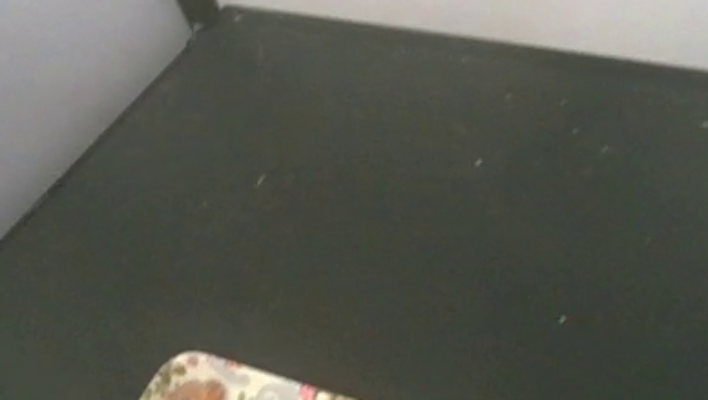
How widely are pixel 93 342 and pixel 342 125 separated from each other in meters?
0.26

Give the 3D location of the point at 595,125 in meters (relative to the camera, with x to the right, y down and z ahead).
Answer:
(0.172, -0.053, 0.571)

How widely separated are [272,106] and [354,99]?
76mm

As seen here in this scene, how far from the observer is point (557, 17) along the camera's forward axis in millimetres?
638

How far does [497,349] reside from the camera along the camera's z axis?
0.47 m

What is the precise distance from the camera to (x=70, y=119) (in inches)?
30.76

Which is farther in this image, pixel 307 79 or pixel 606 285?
pixel 307 79

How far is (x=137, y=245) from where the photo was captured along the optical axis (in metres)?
0.62

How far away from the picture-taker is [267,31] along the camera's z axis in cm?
78.0

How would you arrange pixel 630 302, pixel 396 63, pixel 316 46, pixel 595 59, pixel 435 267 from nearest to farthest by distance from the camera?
pixel 630 302
pixel 435 267
pixel 595 59
pixel 396 63
pixel 316 46

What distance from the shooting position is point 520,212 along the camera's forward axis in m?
0.54

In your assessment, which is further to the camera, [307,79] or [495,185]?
[307,79]

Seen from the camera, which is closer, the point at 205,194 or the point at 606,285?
the point at 606,285

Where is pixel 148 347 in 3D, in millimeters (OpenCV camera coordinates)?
(-143, 103, 542)

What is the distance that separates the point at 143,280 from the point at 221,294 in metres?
0.07

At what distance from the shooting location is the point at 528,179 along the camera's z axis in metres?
0.55

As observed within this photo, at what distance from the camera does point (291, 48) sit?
0.75 meters

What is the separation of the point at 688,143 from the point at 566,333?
0.556 ft

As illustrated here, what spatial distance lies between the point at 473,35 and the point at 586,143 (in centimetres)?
18.5

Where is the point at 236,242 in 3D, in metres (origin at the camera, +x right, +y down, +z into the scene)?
(-0.089, 0.032, 0.592)

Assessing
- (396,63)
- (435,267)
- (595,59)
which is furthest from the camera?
(396,63)

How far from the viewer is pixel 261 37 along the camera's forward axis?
2.545 ft

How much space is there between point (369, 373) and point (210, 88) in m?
0.36
